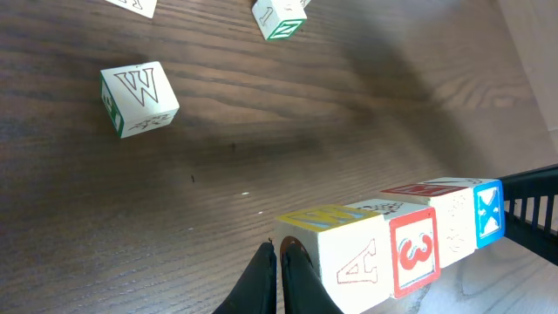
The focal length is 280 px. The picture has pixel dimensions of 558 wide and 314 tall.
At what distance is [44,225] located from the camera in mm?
138

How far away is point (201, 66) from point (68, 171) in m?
0.108

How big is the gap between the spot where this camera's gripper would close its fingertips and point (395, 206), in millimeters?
57

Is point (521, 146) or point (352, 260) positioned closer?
point (352, 260)

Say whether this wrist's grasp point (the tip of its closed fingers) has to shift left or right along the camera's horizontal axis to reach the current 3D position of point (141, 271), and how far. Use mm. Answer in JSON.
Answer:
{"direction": "left", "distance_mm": 76}

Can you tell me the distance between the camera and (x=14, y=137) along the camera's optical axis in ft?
0.459

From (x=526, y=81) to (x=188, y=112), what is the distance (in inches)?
31.58

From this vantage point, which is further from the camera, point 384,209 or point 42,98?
point 42,98

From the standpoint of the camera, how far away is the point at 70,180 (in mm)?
148

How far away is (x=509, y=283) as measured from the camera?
0.382 metres

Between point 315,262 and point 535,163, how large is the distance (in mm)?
680

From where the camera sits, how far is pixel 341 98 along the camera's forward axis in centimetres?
28.2

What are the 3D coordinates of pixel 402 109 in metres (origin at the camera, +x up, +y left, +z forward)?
(0.058, -0.145, 0.338)

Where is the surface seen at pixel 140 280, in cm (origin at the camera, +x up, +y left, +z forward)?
(-6.7, 7.7, 15.5)

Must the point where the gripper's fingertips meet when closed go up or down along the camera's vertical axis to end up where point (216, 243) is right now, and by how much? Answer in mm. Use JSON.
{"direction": "down", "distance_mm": 22}

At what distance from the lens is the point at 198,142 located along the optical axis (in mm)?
191

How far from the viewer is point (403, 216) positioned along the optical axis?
107 millimetres

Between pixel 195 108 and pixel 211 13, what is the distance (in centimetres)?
8.4

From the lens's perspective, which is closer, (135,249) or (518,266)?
(135,249)

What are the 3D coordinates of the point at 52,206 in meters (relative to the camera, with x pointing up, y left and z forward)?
(-0.024, 0.115, 0.142)

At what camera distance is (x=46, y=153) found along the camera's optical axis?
5.72 inches

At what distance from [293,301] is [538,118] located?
2.725ft

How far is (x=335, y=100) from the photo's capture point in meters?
0.276

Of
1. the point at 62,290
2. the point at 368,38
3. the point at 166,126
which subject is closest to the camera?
the point at 62,290

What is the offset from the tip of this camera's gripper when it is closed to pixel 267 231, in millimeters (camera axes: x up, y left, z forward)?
(-19, 9, 108)

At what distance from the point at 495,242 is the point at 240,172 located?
39.0 cm

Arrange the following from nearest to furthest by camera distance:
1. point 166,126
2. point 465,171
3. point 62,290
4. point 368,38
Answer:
1. point 62,290
2. point 166,126
3. point 368,38
4. point 465,171
